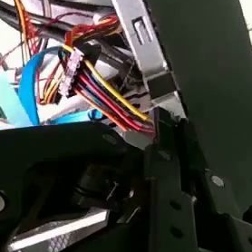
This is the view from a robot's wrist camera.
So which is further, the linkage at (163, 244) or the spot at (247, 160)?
the spot at (247, 160)

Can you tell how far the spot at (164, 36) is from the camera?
around 15.4cm

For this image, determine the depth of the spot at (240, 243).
around 8.7cm

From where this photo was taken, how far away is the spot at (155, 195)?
around 9.3cm

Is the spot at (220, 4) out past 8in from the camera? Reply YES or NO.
NO

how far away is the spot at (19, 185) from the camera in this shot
around 8.2cm

